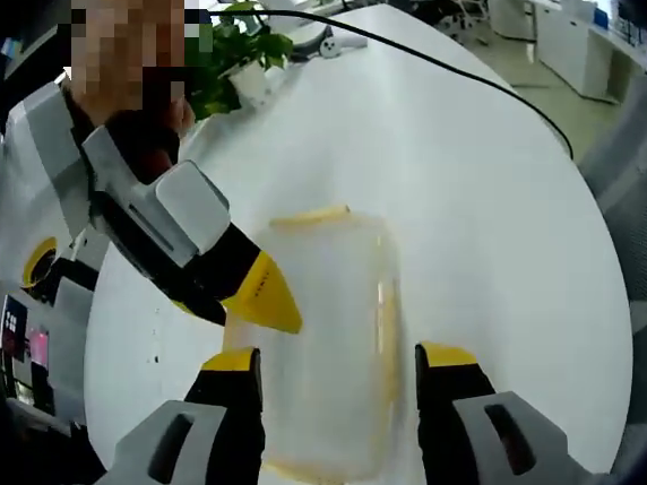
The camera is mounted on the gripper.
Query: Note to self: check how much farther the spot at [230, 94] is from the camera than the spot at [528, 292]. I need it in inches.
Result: 11.4 inches.
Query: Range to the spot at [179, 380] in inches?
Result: 9.3 inches.
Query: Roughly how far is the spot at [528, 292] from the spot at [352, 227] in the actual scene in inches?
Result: 7.1 inches.
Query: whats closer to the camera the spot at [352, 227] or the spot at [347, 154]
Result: The spot at [352, 227].
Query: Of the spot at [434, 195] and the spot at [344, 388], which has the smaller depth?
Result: The spot at [344, 388].
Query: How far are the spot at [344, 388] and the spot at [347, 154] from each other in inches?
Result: 10.3 inches.
